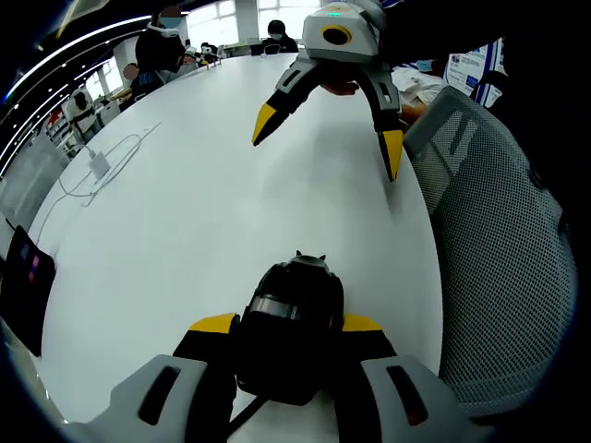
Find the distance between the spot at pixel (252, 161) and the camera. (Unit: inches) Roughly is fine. 11 in
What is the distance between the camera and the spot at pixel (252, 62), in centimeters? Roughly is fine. 88 cm
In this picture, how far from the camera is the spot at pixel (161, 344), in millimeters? 128 mm
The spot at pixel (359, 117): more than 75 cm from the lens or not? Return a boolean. false
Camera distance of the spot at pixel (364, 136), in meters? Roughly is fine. 0.31 m
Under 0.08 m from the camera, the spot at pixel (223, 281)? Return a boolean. false
